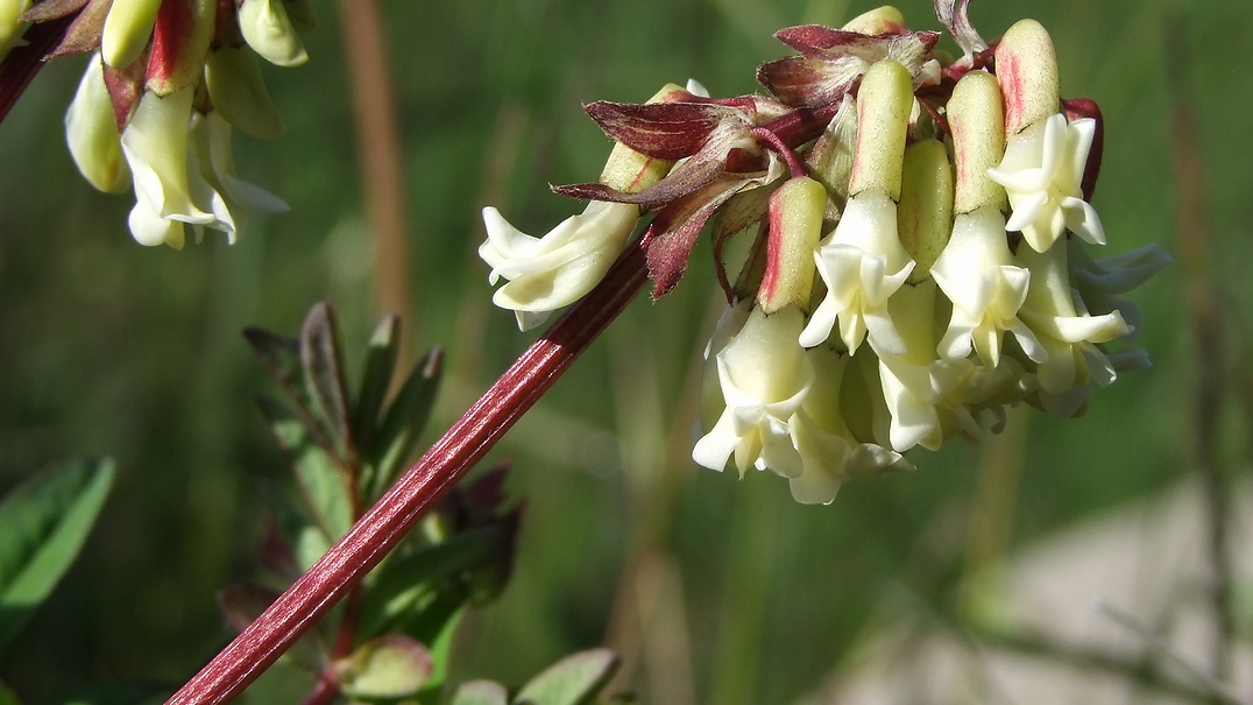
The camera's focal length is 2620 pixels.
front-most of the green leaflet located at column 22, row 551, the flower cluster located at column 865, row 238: The flower cluster
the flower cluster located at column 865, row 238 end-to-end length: 0.037 meters
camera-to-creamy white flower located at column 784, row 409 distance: 0.144 meters
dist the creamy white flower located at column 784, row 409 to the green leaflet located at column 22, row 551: 0.065 meters
